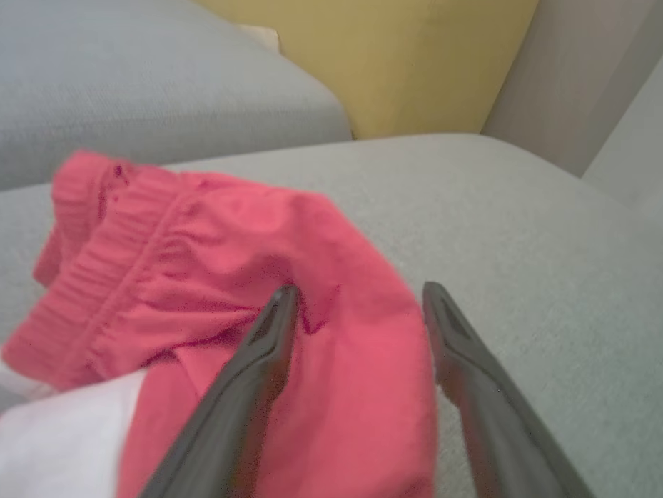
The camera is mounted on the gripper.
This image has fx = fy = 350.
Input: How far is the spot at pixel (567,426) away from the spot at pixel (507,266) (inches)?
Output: roughly 4.6 in
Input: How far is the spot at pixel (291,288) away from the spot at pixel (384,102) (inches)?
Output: roughly 23.1 in
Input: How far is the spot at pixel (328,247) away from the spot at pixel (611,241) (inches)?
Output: roughly 14.0 in
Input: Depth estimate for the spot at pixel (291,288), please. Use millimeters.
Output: roughly 101 mm
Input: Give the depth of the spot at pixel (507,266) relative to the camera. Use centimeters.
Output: roughly 24.9 cm
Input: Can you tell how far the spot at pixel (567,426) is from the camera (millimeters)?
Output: roughly 160 mm
